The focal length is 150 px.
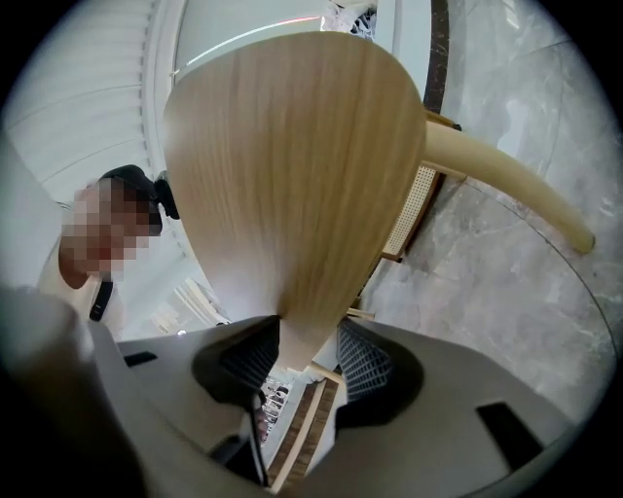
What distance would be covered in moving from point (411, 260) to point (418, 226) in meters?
0.170

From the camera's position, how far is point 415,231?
0.625m

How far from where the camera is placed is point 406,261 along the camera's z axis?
64.0 cm

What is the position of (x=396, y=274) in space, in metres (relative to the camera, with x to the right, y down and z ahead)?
(0.461, 0.157, 0.709)

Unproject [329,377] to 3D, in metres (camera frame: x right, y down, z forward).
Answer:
(0.089, 0.615, 0.540)

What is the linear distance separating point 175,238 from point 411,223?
10.247 ft

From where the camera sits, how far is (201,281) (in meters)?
2.978

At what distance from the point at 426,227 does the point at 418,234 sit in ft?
0.236

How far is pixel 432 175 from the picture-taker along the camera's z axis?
430 mm

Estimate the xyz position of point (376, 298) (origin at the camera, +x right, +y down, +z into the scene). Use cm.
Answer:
(43.4, 34.8, 88.7)

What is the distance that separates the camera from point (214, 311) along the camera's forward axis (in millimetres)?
5883

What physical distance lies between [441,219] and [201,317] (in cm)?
781.9

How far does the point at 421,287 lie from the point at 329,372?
1.783ft

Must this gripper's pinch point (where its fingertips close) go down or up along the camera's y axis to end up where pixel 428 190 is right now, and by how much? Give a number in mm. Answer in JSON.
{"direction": "up", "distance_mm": 271}

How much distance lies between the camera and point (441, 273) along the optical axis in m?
0.362

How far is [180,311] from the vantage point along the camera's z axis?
434.4cm

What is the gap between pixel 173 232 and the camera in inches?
76.40

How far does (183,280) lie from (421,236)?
3230 millimetres

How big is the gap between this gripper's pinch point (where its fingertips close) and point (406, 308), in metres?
0.592

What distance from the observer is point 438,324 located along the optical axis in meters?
0.299
